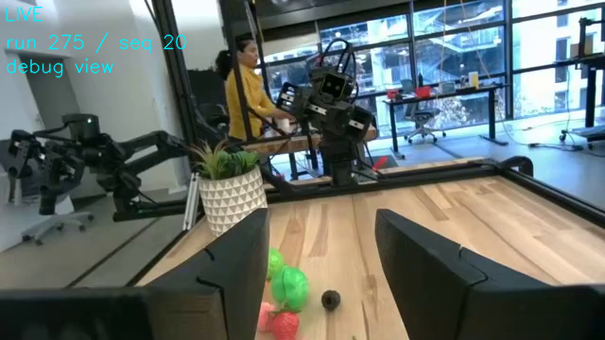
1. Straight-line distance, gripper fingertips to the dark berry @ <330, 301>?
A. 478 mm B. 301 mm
B.
